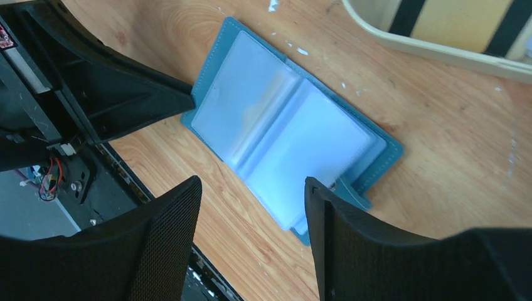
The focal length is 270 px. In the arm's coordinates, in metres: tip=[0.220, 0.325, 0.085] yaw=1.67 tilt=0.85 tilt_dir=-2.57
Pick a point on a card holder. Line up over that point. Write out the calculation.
Card holder: at (282, 132)
Where the gripper would land: (289, 167)
Offset right in the picture ≈ -0.007 m
Offset up in the picture ≈ 0.025 m
Picture right, in the arm's axes = (cos(yaw), sin(yaw)) = (cos(1.67), sin(1.67)) = (-0.099, 0.995)
Picture up, in the arm's axes = (-sin(yaw), cos(yaw)) = (-0.995, -0.099)
Move = offset right × picture right + offset up × picture up = -0.007 × (-0.099, 0.995) + 0.025 × (-0.995, -0.099) = (-0.024, -0.009) m
Target = tip + move = (0.220, 0.325) + (-0.024, -0.009) = (0.196, 0.316) m
Distance to move = √((-0.024)² + (-0.009)²) = 0.026 m
Lined up before moving (within 0.02 m)? 0.026 ≥ 0.02, so no
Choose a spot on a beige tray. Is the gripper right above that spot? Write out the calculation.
Beige tray: at (408, 47)
Where the gripper would land: (289, 167)
Offset right in the picture ≈ 0.072 m
Offset up in the picture ≈ 0.072 m
Picture right, in the arm's axes = (cos(yaw), sin(yaw)) = (cos(1.67), sin(1.67)) = (-0.099, 0.995)
Picture up, in the arm's axes = (-sin(yaw), cos(yaw)) = (-0.995, -0.099)
Move = offset right × picture right + offset up × picture up = 0.072 × (-0.099, 0.995) + 0.072 × (-0.995, -0.099) = (-0.079, 0.065) m
Target = tip + move = (0.220, 0.325) + (-0.079, 0.065) = (0.141, 0.390) m
Distance to move = √((-0.079)² + 0.065²) = 0.102 m
Lined up (within 0.02 m)? 0.102 ≥ 0.02, so no
